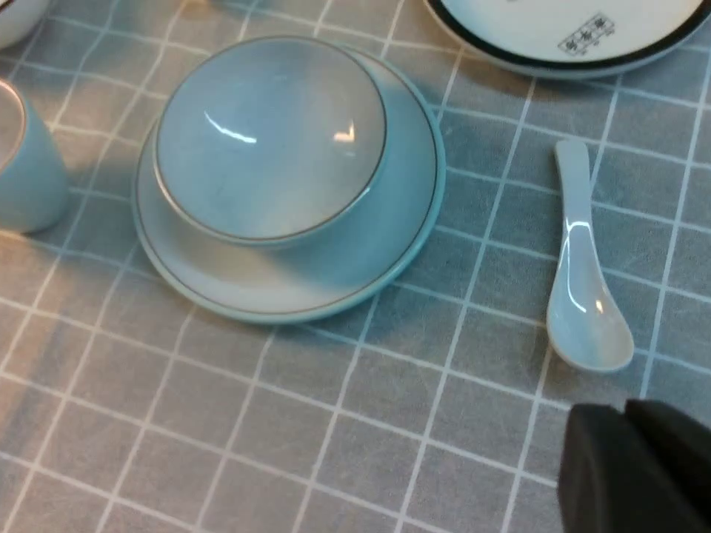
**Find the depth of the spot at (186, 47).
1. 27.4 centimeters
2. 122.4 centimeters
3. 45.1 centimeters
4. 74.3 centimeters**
3

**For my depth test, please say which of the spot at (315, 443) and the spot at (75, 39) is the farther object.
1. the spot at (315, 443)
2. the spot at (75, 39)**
2

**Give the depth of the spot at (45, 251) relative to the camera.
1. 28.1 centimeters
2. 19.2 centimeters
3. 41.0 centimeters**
3

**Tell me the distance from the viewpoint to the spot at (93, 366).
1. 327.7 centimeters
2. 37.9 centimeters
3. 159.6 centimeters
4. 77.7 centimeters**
2

